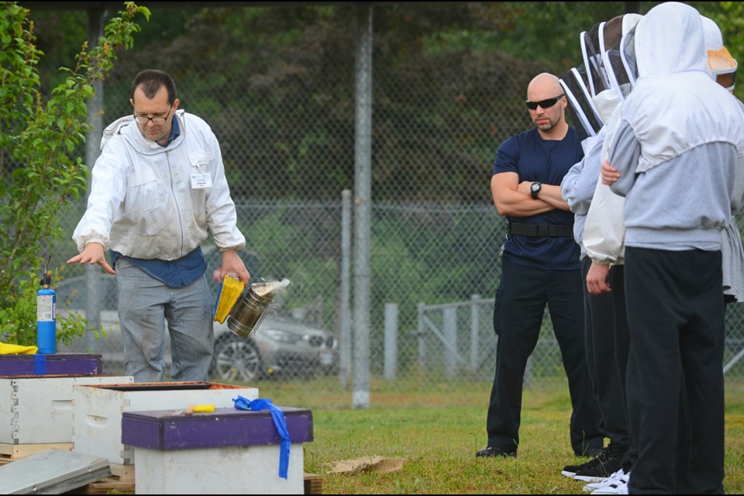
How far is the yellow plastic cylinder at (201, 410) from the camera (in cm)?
753.5
